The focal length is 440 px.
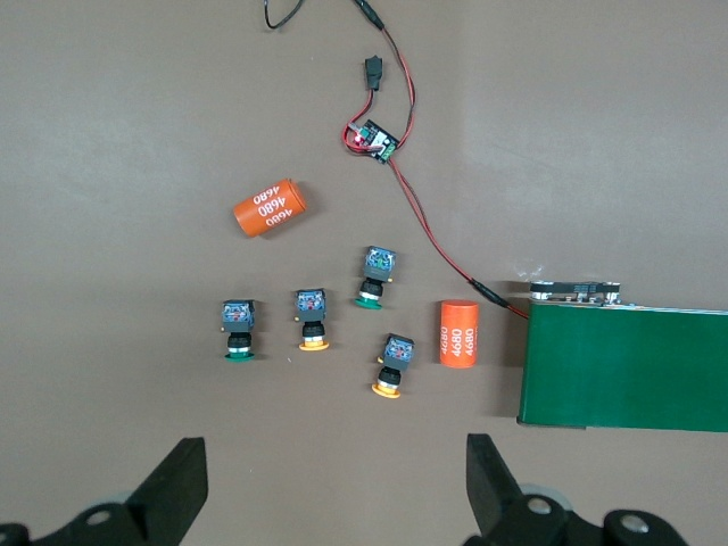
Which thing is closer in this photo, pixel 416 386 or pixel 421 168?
pixel 421 168

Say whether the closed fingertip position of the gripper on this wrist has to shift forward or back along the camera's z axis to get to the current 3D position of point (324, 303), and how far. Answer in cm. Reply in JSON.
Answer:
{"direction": "forward", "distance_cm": 40.8}

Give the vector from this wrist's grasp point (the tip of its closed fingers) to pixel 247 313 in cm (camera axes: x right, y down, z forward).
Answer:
(-14.4, -1.7, 40.1)

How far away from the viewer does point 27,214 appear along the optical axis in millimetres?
573

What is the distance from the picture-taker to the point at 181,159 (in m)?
0.566

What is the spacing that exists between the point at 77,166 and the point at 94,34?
16.5cm

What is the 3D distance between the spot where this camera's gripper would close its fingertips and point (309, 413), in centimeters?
46.9

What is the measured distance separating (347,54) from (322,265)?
0.269m

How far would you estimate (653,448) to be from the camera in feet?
2.018

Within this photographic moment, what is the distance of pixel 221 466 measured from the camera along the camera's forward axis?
0.619 meters

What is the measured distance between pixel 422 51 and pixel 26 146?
0.520 m

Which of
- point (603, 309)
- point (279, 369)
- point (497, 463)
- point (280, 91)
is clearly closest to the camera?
point (497, 463)

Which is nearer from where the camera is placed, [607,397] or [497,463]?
[497,463]

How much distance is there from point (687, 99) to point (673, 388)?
0.364 meters

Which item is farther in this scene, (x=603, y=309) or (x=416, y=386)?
(x=416, y=386)

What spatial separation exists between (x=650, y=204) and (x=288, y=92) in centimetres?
49.1

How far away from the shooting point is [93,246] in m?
0.579

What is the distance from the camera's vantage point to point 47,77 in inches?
21.72

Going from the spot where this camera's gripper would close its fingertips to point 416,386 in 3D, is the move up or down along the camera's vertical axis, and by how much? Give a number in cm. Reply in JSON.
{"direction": "down", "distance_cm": 8.7}

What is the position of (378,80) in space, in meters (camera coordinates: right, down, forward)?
(0.013, -0.244, 0.542)

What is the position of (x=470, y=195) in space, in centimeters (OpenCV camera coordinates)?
(13.3, -10.8, 57.2)

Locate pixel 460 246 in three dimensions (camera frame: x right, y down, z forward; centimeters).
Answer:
(12.2, -4.2, 58.2)

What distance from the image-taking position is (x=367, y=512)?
629mm

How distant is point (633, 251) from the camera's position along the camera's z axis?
1.907ft

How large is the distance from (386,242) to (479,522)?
0.466m

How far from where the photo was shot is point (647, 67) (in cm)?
55.2

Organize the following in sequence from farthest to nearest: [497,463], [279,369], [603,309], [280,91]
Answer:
[279,369] > [280,91] > [603,309] > [497,463]
